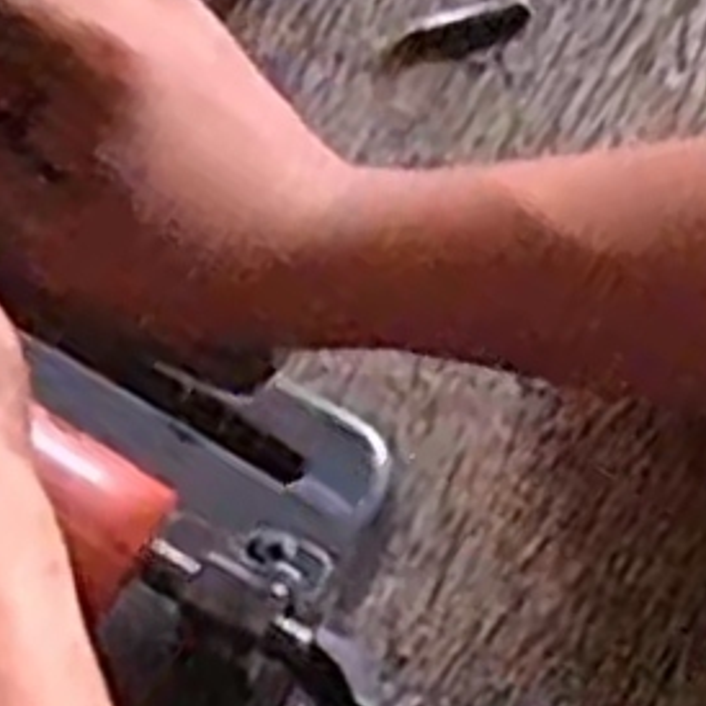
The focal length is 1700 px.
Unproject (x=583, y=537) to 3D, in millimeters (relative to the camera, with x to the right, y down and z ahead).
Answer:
(99, 79, 727)

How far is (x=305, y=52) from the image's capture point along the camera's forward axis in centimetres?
79.7

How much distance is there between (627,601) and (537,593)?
3.9cm

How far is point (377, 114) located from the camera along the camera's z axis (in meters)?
0.785

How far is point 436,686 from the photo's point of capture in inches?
27.99

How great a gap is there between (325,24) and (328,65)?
2.2cm

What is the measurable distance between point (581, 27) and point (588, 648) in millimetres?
293

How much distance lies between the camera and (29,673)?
0.913ft

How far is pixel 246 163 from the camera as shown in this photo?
15.40 inches

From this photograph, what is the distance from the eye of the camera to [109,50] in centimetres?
37.8

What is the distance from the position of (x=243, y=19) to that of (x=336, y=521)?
268 mm

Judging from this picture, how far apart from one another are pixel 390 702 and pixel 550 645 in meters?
0.071

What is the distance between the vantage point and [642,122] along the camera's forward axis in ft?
2.579

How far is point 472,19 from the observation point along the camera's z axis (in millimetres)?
787

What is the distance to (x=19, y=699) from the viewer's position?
0.274 meters

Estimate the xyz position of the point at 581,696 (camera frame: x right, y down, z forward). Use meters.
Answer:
(0.096, 0.144, 0.711)

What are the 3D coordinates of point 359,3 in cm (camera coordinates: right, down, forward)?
(0.3, -16.6, 80.2)
